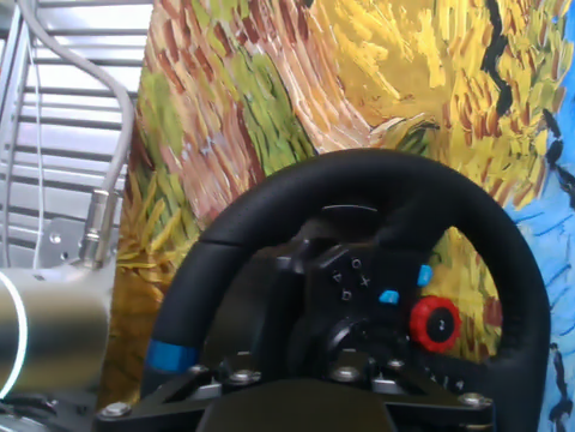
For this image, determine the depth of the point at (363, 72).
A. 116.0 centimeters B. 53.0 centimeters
B.
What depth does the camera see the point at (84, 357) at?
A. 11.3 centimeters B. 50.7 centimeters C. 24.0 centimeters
B.
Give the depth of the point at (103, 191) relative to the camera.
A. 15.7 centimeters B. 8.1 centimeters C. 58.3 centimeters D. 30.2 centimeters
C.
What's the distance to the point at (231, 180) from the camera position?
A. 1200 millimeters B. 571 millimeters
B.
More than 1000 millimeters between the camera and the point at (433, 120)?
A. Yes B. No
B.
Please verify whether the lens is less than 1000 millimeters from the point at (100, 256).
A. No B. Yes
B.
